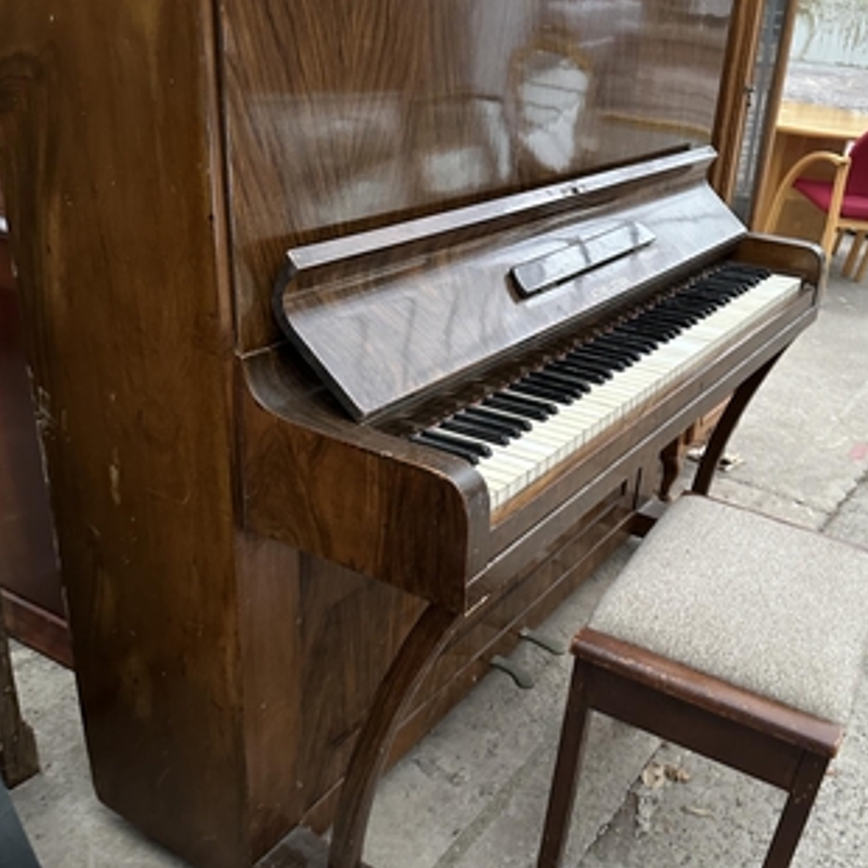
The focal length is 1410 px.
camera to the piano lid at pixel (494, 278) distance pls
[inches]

roughly 96.7 inches

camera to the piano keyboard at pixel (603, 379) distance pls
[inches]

roughly 98.9 inches

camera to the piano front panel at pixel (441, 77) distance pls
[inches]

roughly 89.3 inches

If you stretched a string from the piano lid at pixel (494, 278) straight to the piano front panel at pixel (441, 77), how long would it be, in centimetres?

roughly 36.0 centimetres

